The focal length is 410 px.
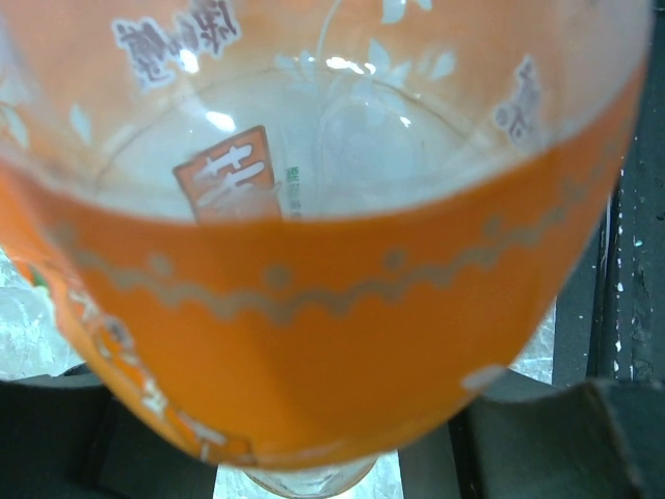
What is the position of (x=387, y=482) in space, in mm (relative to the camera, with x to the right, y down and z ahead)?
(39, 161, 281)

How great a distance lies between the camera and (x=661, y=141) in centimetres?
27.6

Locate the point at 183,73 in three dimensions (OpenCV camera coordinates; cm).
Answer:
(-16.6, -20.0, 45.2)

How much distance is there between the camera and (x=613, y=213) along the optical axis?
0.915 feet

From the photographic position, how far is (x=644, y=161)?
10.90 inches

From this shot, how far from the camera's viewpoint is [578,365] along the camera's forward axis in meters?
0.27

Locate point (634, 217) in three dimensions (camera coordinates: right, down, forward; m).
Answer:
(0.205, -0.023, 0.273)

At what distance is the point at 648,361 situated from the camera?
25.6 centimetres

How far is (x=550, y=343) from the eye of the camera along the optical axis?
10.75 inches

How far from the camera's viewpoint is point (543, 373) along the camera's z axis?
0.887 feet

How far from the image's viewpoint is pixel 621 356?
0.26 m

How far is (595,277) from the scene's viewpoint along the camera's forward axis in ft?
0.91
